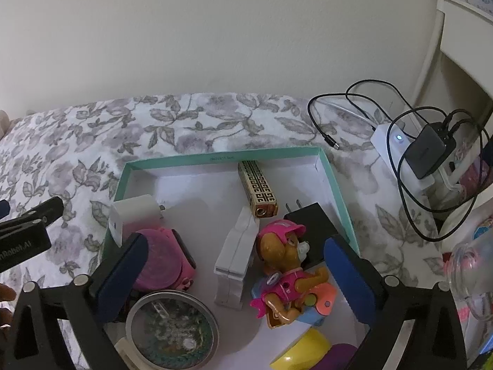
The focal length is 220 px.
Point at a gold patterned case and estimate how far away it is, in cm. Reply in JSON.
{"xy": [259, 188], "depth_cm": 19.5}
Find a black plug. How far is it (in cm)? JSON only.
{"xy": [311, 215], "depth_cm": 18.4}
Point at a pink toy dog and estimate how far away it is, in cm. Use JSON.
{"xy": [286, 268], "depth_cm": 13.9}
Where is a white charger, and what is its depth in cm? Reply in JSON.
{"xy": [133, 211], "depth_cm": 16.9}
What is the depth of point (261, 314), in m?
0.127
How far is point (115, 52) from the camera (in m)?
0.340
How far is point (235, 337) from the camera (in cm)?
14.2
